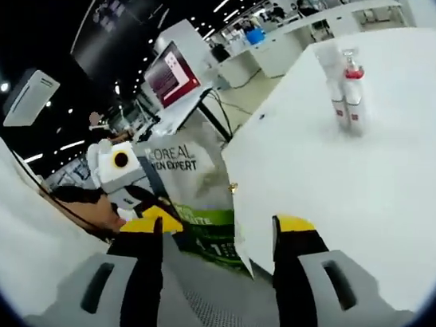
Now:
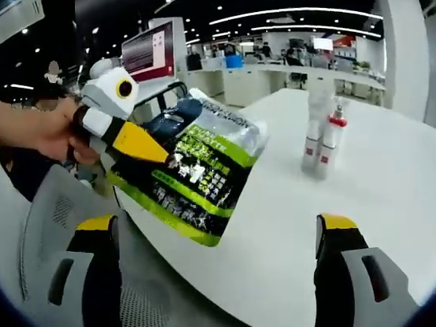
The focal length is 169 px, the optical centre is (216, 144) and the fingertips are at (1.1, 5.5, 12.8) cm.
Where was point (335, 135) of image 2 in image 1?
[356, 90]
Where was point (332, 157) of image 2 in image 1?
[362, 112]
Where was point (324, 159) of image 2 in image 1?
[354, 116]
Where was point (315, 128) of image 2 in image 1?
[336, 88]
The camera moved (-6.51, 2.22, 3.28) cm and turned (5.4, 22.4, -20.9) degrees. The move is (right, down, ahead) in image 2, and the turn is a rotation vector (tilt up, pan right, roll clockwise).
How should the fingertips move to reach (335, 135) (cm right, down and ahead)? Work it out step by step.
In image 1: (356, 90)
Lens distortion: too large to triangulate
Depth ~ 26.8 cm
Right of the camera ~ 22.8 cm
Down from the camera ~ -1.7 cm
From the fingertips = (right, down, depth) - fingertips = (22.8, -1.7, 26.8) - (1.1, 5.5, 12.8) = (21.7, -7.2, 14.0) cm
Is that point where the fingertips would close? no
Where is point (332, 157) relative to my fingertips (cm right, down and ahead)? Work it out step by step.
In image 1: (362, 112)
Lens distortion: too large to triangulate
Depth ~ 28.0 cm
Right of the camera ~ 23.2 cm
Down from the camera ~ 2.6 cm
From the fingertips = (right, down, depth) - fingertips = (23.2, 2.6, 28.0) - (1.1, 5.5, 12.8) = (22.1, -2.9, 15.2) cm
Is that point where the fingertips would close? no
